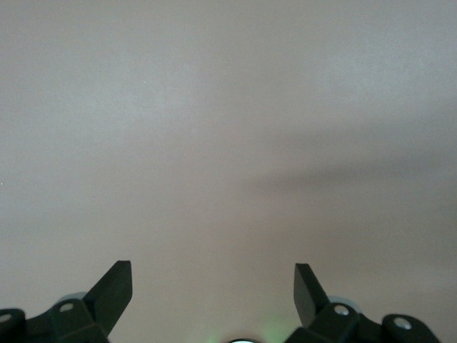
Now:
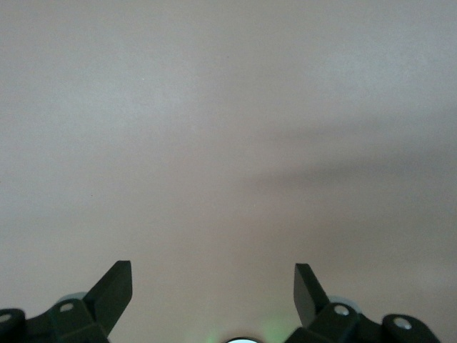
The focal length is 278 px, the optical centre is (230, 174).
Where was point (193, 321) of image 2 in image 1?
[194, 322]
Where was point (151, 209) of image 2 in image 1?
[152, 210]
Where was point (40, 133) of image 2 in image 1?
[42, 136]
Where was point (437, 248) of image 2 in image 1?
[436, 249]
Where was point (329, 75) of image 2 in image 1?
[328, 78]
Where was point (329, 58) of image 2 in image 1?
[328, 62]
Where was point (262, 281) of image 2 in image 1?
[262, 282]
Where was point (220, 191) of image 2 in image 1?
[220, 192]
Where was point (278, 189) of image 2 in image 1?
[278, 191]
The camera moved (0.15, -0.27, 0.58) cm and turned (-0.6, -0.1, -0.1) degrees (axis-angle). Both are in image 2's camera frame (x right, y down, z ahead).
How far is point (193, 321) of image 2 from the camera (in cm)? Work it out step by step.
In image 1: (194, 322)
Lens distortion: small
Without the rotation = (194, 322) rotated by (0.6, 0.1, 0.1) degrees = (194, 318)
Shift in y = 318 - 321 = -3 px, too small to triangulate
Depth by eye ~ 66.0 cm
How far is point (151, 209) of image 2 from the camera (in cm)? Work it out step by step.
In image 1: (152, 210)
Lens distortion: small
Without the rotation = (152, 210) rotated by (0.6, 0.1, 0.1) degrees = (153, 207)
Shift in x = 153 - 151 = 2 px, too small to triangulate
Depth by eye ~ 59.7 cm
